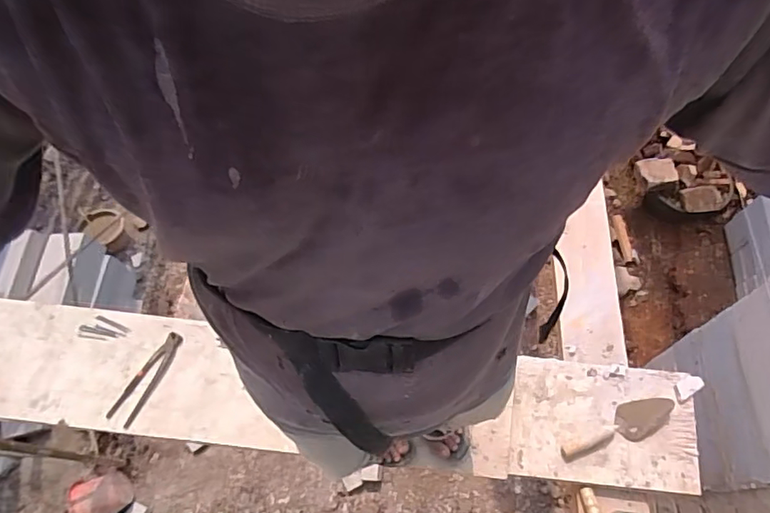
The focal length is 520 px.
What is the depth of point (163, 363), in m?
1.324
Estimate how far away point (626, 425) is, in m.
1.370
